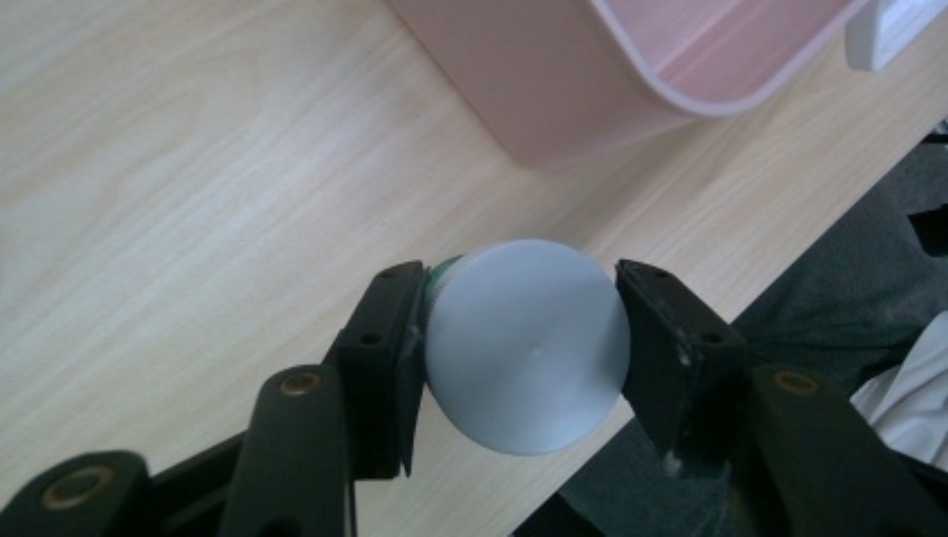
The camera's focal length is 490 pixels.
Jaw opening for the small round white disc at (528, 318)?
1.3 in or so.

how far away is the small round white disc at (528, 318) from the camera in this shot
It's 3.0 in away.

